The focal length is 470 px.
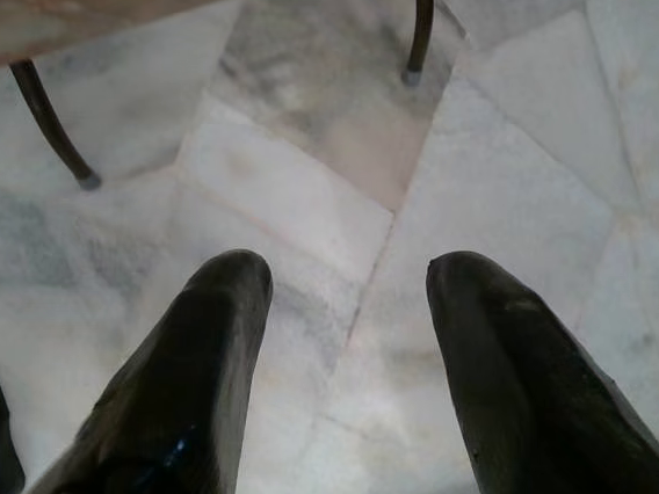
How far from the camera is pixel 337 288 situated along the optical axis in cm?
67.1

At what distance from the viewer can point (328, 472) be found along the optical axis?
66.2cm

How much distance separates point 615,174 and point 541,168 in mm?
133

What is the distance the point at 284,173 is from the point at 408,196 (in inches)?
7.24

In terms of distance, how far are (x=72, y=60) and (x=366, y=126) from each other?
412 mm

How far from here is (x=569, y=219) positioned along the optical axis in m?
0.74

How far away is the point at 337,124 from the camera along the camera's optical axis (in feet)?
2.23

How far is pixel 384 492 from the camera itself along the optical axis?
67.4cm

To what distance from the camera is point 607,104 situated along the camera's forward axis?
757mm

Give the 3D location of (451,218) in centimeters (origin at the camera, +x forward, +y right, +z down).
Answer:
(70.1, 18.1, -4.2)

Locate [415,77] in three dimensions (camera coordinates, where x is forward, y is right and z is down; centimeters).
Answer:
(69.8, 12.8, -25.2)

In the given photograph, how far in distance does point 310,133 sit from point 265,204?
12.1 centimetres

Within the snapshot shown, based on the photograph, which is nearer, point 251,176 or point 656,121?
point 251,176

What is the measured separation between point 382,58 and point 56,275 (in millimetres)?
547

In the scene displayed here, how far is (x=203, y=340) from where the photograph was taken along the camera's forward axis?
0.221 ft

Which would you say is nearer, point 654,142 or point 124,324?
point 124,324

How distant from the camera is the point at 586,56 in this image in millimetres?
752

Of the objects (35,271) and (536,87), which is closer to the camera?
(35,271)

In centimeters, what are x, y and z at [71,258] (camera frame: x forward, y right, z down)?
(61.9, -34.5, 1.5)

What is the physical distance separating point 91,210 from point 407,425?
0.54 meters

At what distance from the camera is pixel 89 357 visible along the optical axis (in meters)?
0.62
